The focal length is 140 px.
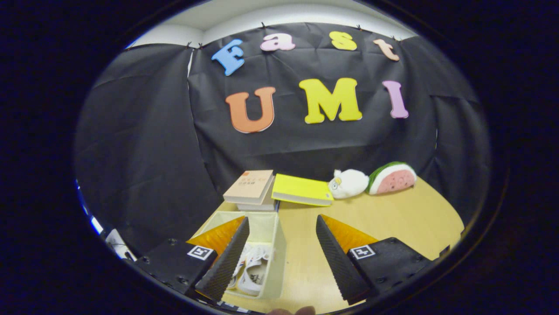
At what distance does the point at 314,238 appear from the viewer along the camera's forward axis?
0.394 meters

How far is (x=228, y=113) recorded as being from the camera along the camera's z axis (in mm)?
801

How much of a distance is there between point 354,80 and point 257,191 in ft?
2.899

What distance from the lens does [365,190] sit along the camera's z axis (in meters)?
0.600

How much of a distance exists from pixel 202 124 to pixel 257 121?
0.393m

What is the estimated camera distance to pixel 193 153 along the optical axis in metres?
0.826

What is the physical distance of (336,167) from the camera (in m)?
0.821

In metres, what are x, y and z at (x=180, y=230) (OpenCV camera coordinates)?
(-0.683, 0.526, 0.621)

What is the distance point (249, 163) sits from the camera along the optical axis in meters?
0.885

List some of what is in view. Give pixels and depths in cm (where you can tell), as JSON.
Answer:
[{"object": "watermelon-slice plush", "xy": [393, 177], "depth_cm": 48.9}, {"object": "yellow book", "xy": [302, 190], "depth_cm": 59.7}, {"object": "white plush toy", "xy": [348, 183], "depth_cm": 57.1}, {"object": "open pale fabric storage box", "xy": [274, 245]}]

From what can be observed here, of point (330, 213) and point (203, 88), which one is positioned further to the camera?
point (203, 88)

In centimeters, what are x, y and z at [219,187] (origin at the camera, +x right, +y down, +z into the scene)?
(-50.1, 23.2, 100.3)

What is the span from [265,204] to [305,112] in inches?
23.01

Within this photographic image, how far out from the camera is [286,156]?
0.840 m

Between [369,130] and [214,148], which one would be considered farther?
[214,148]

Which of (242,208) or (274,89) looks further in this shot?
(274,89)

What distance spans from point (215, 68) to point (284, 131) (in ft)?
2.480

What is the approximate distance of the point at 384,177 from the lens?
1.671ft
